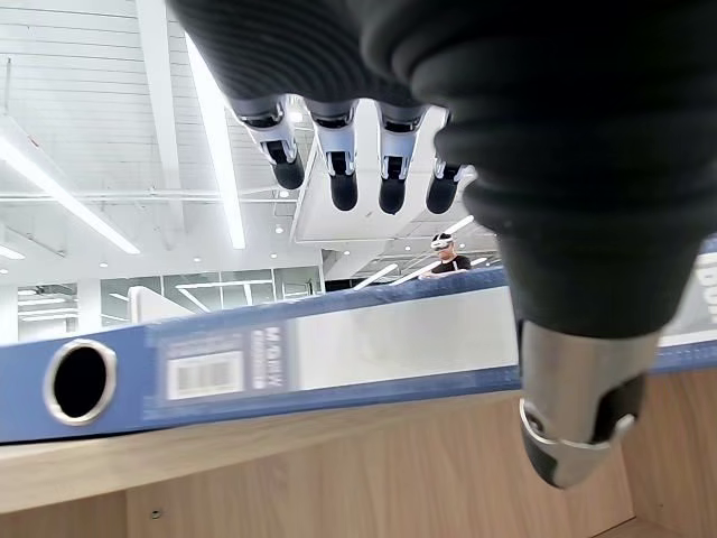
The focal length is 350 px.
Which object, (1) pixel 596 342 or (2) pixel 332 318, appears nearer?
(1) pixel 596 342

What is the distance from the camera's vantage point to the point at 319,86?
8.0 cm

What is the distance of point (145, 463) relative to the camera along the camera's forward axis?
11.6 centimetres

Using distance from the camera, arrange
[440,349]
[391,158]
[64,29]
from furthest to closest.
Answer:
[64,29], [391,158], [440,349]

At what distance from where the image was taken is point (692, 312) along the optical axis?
0.100m

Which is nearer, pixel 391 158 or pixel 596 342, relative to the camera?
pixel 596 342

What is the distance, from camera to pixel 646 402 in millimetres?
541

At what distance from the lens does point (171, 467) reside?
0.119 meters

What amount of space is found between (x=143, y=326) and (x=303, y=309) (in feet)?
0.178

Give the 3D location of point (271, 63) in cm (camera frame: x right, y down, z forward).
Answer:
(-2.0, -4.7, 7.3)

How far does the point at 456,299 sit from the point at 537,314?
30 mm

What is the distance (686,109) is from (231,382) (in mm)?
116

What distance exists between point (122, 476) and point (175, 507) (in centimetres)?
39.3

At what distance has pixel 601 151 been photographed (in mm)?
49

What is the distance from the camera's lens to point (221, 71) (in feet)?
0.256

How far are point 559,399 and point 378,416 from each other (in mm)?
78

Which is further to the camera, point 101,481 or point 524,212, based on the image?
point 101,481

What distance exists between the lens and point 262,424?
5.08 inches

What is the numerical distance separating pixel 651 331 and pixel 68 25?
2.832 meters

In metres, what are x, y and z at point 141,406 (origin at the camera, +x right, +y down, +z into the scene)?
(-0.071, 0.037, 0.111)

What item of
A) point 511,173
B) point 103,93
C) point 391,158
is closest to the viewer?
point 511,173

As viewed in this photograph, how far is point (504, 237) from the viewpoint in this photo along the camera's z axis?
0.067 metres

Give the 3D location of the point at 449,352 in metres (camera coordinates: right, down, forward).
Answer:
(0.024, 0.018, 0.099)
